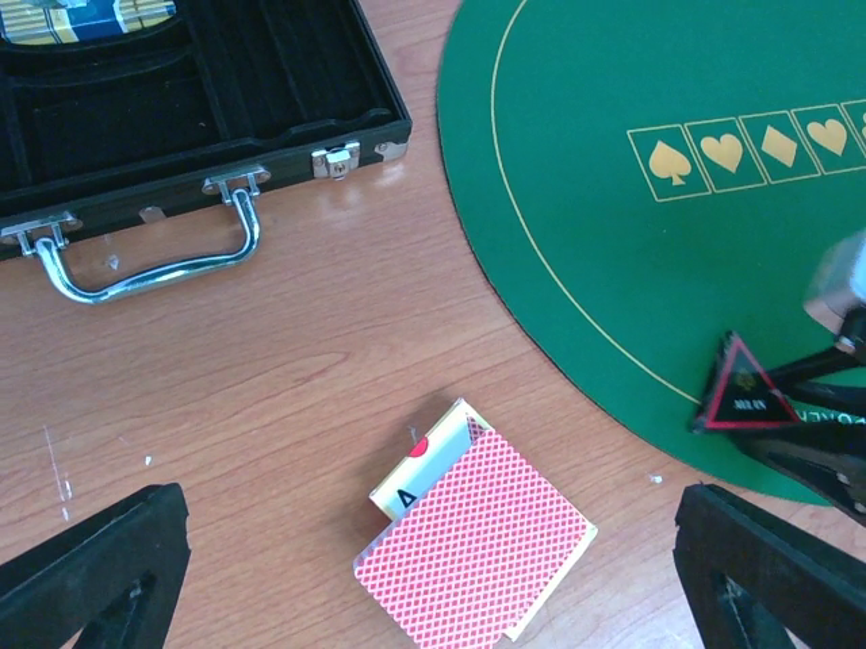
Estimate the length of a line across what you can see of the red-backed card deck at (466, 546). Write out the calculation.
Physical size ≈ 7.4 cm
Endpoints: (419, 499), (533, 613)
Apparent size = sqrt((533 - 419)^2 + (613 - 499)^2) = 161 px
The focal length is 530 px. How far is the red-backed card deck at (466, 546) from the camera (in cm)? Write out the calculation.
Distance from the camera = focal length * physical size / apparent size = 530 * 7.4 / 161 = 24.4 cm
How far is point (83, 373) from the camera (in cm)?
26.0
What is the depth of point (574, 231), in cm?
32.4
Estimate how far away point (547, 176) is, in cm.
33.4
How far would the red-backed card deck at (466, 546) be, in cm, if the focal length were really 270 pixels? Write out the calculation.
Distance from the camera = focal length * physical size / apparent size = 270 * 7.4 / 161 = 12.4 cm
